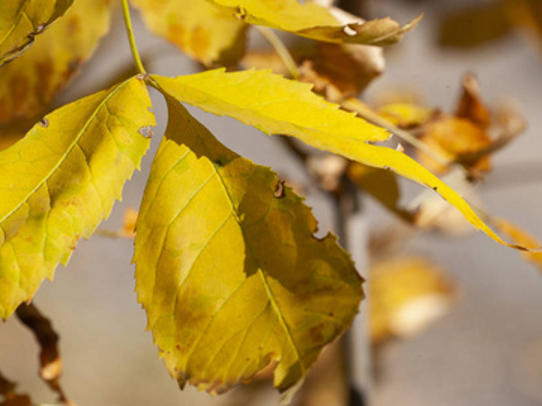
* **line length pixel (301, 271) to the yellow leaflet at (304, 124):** 3.3 cm
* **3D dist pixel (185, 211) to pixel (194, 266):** 1.3 cm
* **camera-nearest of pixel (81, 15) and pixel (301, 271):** pixel (301, 271)
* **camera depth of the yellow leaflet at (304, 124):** 21.3 cm
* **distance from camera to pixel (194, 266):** 22.5 cm
